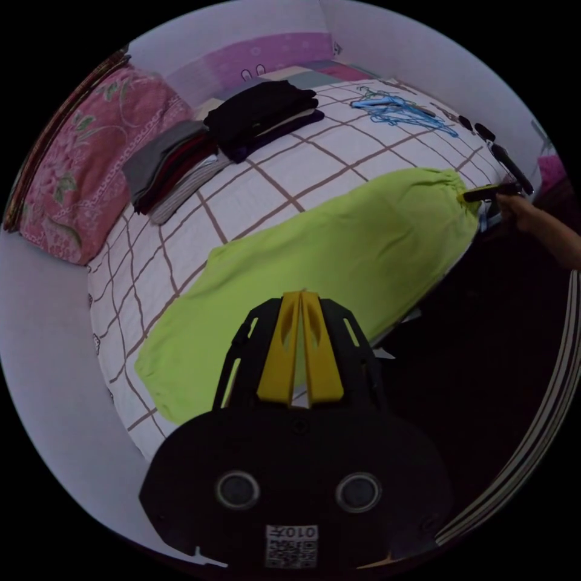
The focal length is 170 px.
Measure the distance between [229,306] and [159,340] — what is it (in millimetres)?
223

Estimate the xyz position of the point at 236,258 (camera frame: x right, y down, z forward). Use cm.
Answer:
(-12.1, -8.2, 34.3)

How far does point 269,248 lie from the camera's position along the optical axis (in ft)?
1.10

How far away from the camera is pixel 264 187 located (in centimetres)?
39.9

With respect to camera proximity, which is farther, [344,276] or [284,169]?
[284,169]

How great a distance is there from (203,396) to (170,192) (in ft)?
1.93

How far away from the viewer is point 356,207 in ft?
1.09

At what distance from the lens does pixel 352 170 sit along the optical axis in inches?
14.35

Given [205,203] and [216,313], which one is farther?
[205,203]

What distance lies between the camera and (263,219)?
38.2 centimetres

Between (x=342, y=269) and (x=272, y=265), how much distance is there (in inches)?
5.38

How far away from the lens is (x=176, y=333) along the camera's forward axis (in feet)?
1.13

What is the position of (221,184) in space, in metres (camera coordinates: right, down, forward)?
(-0.224, -0.349, 0.431)

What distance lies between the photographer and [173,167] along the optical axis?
324 mm

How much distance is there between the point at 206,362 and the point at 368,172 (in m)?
0.62

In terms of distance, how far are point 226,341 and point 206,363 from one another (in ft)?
0.25

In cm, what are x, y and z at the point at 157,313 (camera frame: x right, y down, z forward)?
(-40.0, 5.0, 40.2)

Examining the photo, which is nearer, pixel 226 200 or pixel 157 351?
pixel 157 351

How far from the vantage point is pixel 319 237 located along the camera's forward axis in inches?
12.98

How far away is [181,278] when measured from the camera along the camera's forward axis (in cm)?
40.1

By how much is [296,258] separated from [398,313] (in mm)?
227
